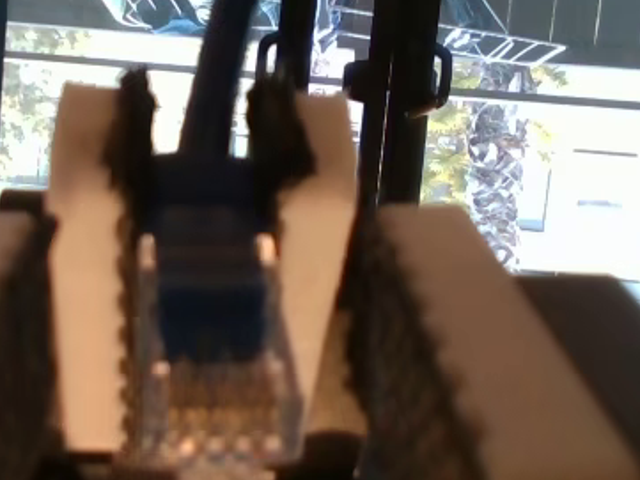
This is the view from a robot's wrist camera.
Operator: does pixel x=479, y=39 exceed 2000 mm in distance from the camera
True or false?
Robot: True
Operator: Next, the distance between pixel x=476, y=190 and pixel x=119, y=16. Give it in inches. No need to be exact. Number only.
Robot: 44
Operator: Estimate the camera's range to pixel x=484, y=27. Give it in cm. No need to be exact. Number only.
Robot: 306
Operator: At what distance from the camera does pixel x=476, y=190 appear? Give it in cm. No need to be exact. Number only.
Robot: 316
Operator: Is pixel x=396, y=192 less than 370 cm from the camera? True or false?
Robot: True
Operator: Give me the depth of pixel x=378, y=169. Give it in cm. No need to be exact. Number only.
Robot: 254
